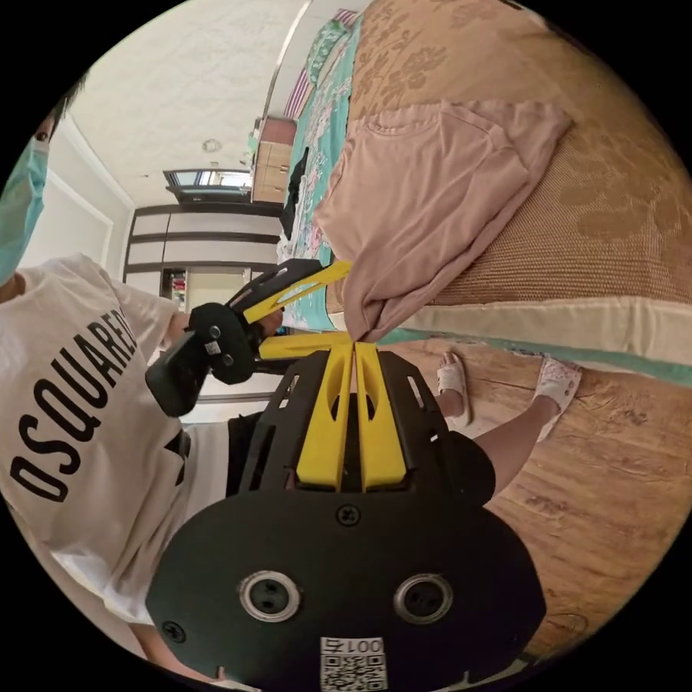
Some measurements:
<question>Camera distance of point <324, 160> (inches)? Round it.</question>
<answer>Approx. 26 inches.</answer>
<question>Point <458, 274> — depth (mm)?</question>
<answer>Approx. 195 millimeters.</answer>
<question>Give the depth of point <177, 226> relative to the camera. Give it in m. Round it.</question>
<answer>Approx. 2.80 meters.</answer>
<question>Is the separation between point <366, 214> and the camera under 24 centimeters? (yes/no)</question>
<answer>No.</answer>
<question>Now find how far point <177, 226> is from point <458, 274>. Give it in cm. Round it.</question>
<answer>Approx. 455 centimeters.</answer>
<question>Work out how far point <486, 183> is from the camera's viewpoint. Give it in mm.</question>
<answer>Approx. 160 millimeters.</answer>
